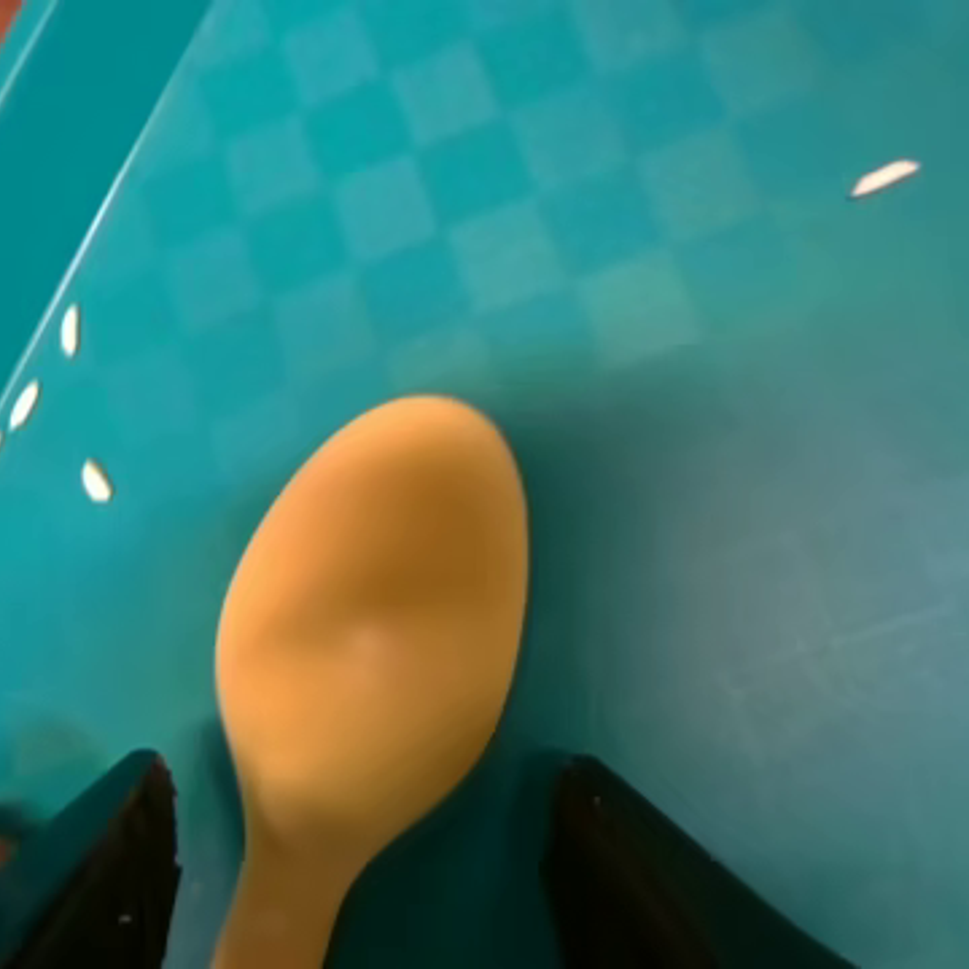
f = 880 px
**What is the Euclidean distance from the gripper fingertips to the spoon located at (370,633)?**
Roughly 2.0cm

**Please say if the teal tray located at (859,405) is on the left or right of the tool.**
Right

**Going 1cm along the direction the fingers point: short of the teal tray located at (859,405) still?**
Yes

